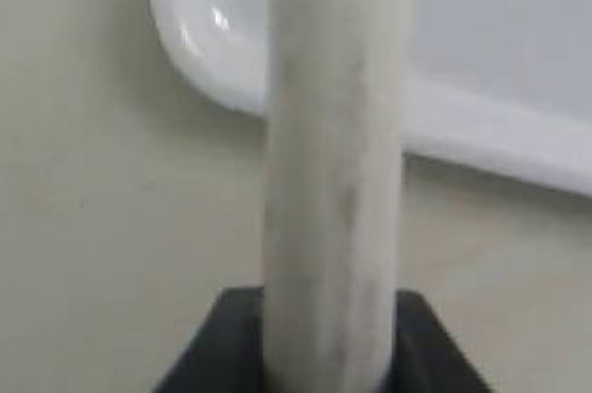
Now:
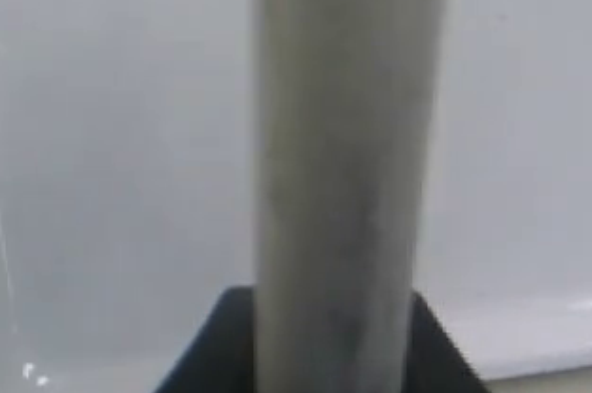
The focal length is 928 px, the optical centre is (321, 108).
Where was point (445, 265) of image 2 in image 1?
out of view
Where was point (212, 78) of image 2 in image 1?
out of view
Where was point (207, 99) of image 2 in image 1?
out of view
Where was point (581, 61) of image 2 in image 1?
out of view
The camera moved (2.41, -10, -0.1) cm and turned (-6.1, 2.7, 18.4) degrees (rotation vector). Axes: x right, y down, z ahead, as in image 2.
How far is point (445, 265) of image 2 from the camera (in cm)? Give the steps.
Match in image 1: out of view, so can't triangulate
Estimated depth ≈ 25.6 cm
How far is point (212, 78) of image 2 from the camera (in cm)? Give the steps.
Match in image 1: out of view, so can't triangulate
Estimated depth ≈ 23.5 cm
